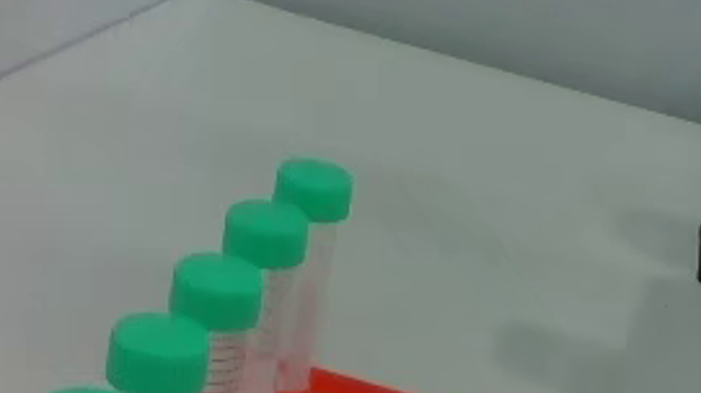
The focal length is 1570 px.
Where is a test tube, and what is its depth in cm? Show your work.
Pixel: (309, 184)
Edge pixels: (285, 391), (318, 161)
Size in the image = √((318 − 285)² + (391 − 161)²) = 232 px
Real size ≈ 6.3 cm
Distance = focal length × real size / size in the image = 1570 × 6.3 / 232 = 42.6 cm
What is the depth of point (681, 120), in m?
0.93
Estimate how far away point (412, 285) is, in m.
0.65
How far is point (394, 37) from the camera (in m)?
0.95
